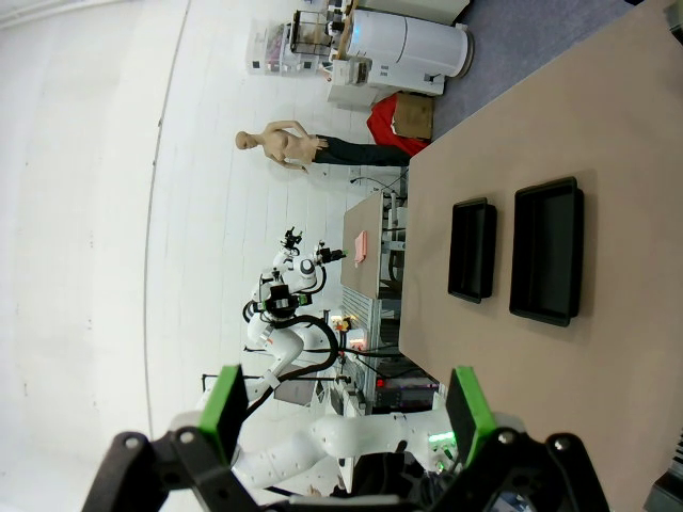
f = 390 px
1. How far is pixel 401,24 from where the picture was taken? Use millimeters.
Close to 2319 mm.
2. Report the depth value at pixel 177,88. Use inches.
It's about 132 in away.
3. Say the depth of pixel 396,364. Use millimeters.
Close to 2367 mm.
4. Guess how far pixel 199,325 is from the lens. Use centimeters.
Depth: 349 cm.
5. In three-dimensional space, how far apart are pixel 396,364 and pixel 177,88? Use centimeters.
Estimated: 331 cm.
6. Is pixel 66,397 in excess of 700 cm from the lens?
No.
